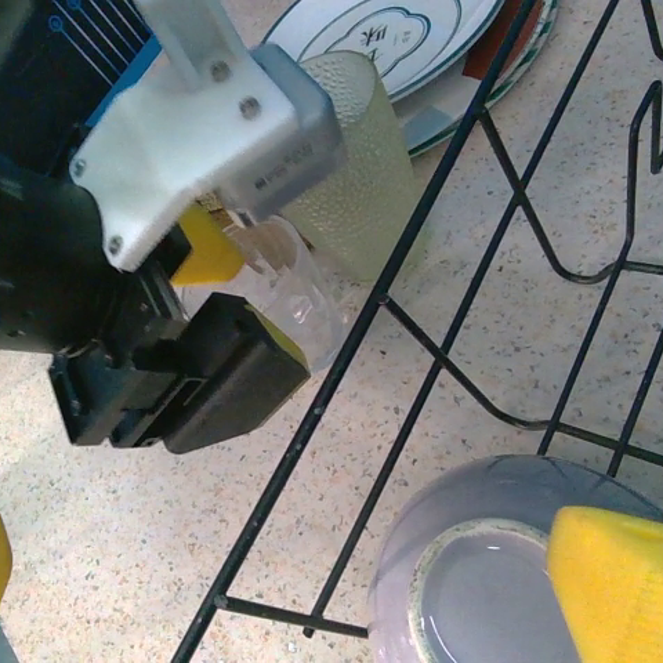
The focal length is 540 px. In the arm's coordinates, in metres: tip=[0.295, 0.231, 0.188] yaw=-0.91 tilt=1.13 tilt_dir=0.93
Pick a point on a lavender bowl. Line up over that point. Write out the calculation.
Lavender bowl: pixel (488, 587)
Spot straight below the gripper: (424, 603)
Error right in the image: about 0.019 m
Error up in the image: about 0.002 m
Image right, in the arm's axes = (cos(yaw), sin(yaw)) = (cos(-0.91), sin(-0.91)) = (0.614, -0.790)
Image up, in the arm's axes = (-sin(yaw), cos(yaw)) = (0.790, 0.614)
Move = error right * image right + error up * image up = 0.019 * (0.614, -0.790) + 0.002 * (0.790, 0.614) = (0.013, -0.014) m
Goal = tip + move = (0.295, 0.231) + (0.013, -0.014) = (0.308, 0.217) m
Distance to move = sqrt(0.013^2 + (-0.014)^2) = 0.019 m
Lined up already (within 0.02 m)? 0.019 < 0.02, so yes
